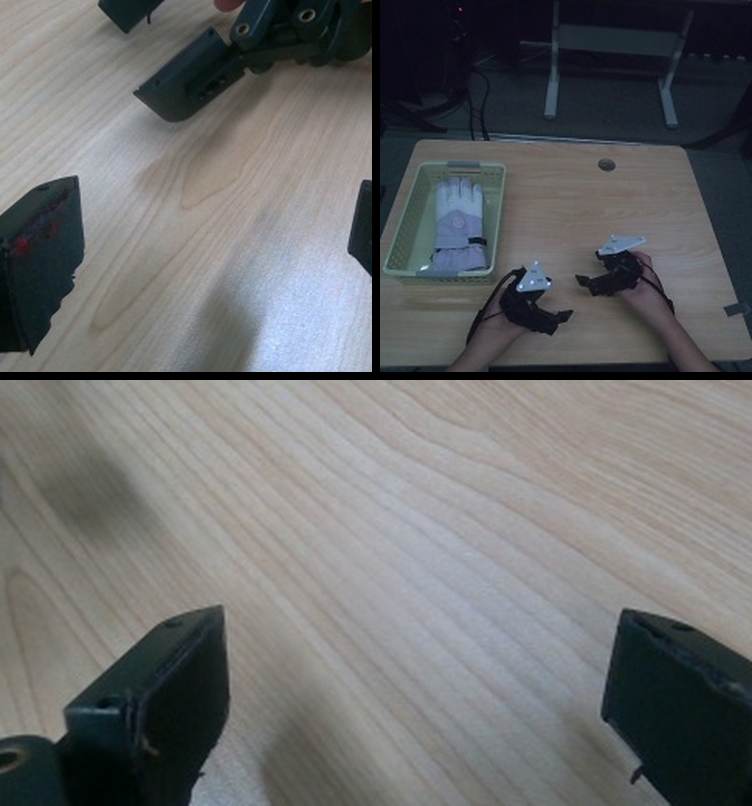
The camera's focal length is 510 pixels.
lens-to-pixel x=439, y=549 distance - 13.6cm
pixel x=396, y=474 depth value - 15.1cm
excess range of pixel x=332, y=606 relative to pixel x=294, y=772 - 2.1cm
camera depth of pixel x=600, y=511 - 13.8cm
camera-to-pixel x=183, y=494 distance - 15.3cm
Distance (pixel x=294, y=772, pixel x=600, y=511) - 10.2cm
